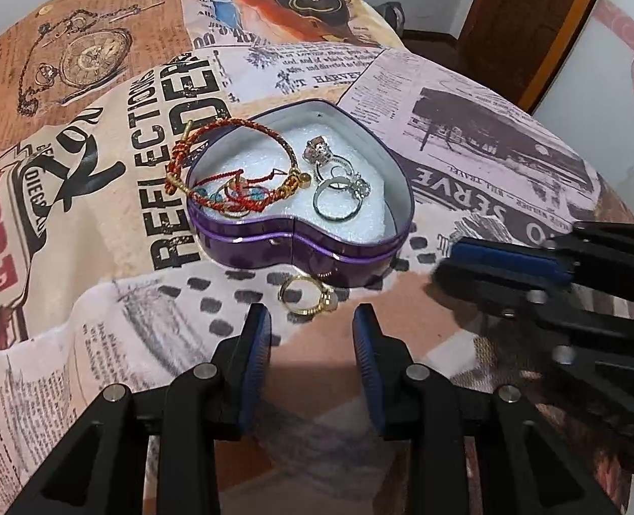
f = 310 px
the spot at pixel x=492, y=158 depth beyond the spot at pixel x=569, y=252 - 87 mm
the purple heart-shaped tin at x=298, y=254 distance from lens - 131 mm
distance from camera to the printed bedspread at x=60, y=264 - 125 mm
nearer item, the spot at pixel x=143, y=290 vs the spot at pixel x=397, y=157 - the spot at pixel x=143, y=290
